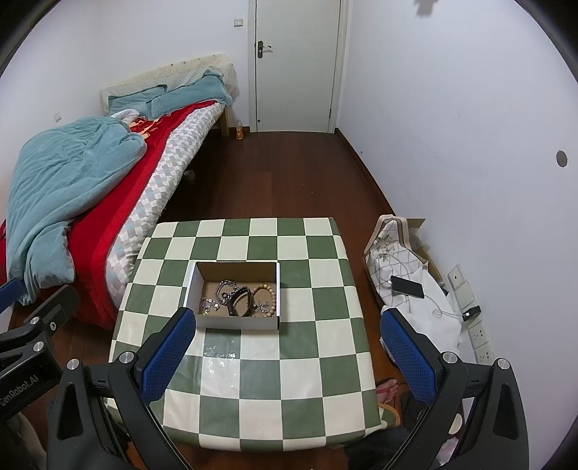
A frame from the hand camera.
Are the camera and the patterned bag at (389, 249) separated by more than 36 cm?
yes
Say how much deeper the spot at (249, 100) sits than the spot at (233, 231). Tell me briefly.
It's 129.3 cm farther away.
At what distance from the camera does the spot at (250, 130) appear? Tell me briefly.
215.1 cm, roughly.
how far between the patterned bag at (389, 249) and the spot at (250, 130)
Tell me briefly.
The distance is about 197.0 cm.
